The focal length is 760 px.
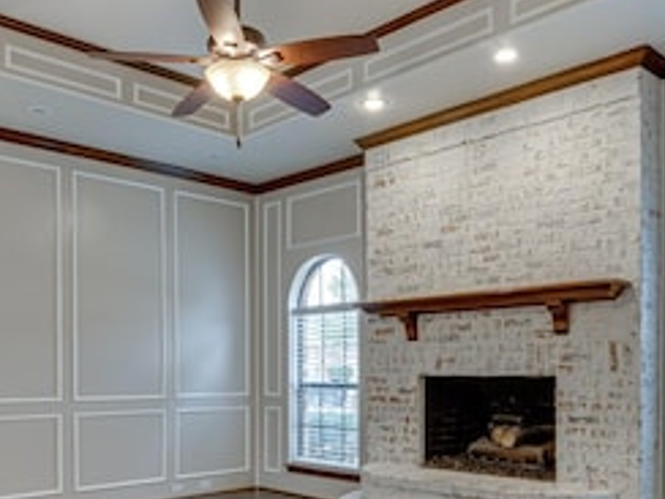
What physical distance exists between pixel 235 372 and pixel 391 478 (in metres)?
2.70

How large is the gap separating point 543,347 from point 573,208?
919mm

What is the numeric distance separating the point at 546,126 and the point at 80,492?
4669 millimetres

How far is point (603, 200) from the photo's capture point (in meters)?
5.03

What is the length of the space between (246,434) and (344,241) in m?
2.24

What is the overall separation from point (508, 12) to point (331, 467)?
13.7 feet

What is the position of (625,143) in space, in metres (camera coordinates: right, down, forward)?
(1.77, -0.60, 4.97)

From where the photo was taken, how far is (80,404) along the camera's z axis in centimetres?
634

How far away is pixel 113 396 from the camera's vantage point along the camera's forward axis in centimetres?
657

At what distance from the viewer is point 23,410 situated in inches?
235

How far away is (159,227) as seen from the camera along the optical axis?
715 cm

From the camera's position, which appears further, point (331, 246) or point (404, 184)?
point (331, 246)

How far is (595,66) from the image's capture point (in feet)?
16.8

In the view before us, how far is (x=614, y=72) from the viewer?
16.6ft

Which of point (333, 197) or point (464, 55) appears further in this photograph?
point (333, 197)

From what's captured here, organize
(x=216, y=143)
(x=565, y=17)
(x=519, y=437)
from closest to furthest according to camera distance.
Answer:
(x=565, y=17) → (x=519, y=437) → (x=216, y=143)

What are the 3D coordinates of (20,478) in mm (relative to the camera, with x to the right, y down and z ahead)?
(-2566, 1880, 5845)

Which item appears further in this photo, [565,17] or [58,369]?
[58,369]

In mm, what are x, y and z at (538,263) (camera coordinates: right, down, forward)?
(1361, 133, 5258)

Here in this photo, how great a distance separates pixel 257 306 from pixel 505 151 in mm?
3271

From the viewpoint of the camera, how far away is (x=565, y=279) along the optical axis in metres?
5.10

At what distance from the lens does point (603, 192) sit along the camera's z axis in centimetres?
504

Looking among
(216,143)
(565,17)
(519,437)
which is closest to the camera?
(565,17)
